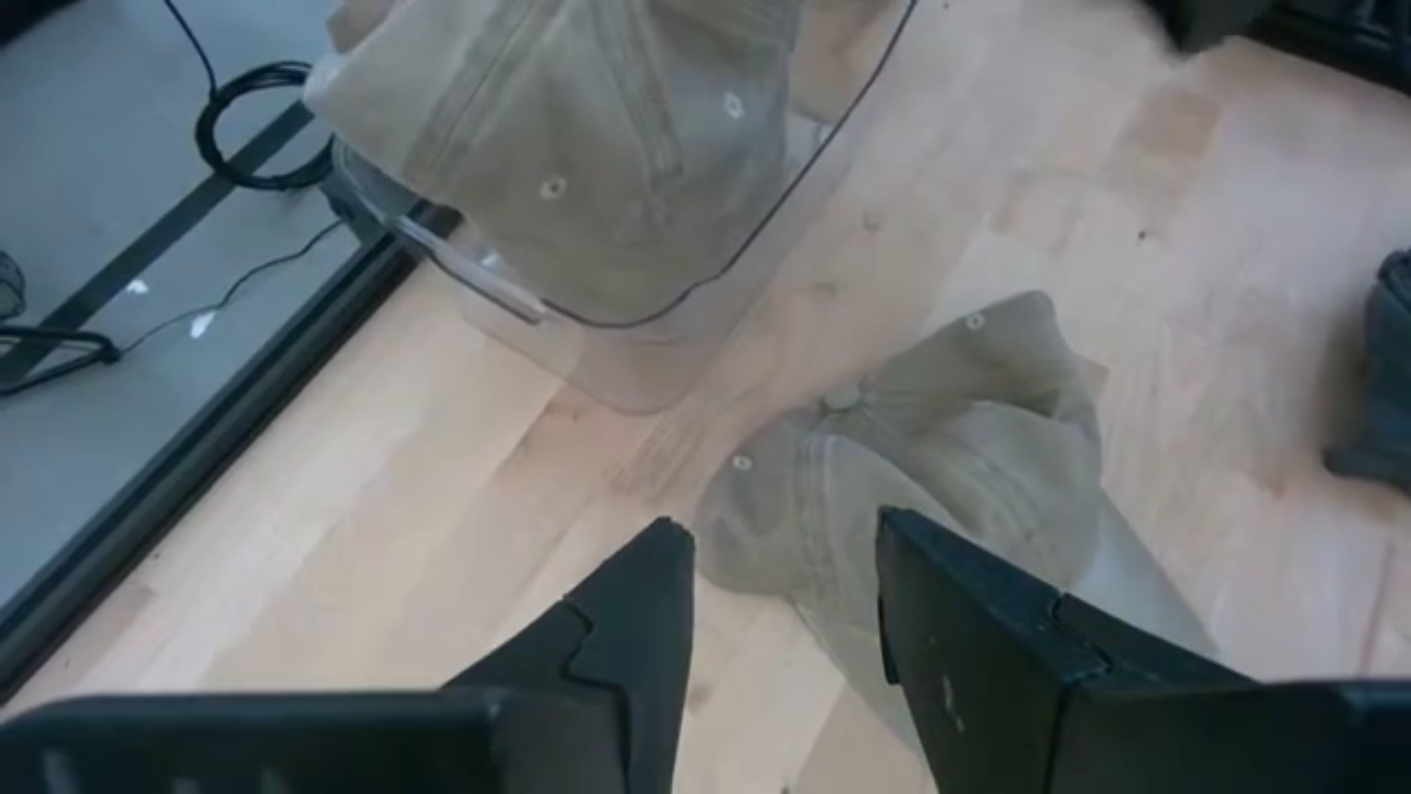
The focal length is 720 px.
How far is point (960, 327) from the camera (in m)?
0.334
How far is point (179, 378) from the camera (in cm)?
132.3
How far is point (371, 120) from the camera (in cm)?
20.0
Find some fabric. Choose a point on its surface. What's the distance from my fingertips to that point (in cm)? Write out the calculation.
Where the fingertips would meet: at (777, 529), depth ≈ 11.0 cm
Fabric: at (576, 117), depth ≈ 19.7 cm
Forward = object depth − fingertip depth = 19.7 − 11.0 = 8.7 cm
Right of the fingertips ≈ -4.8 cm
Down from the fingertips ≈ -9.9 cm
Distance = √(forward² + right² + down²) = √(8.7² + (-4.8)² + (-9.9)²) = 14.0 cm
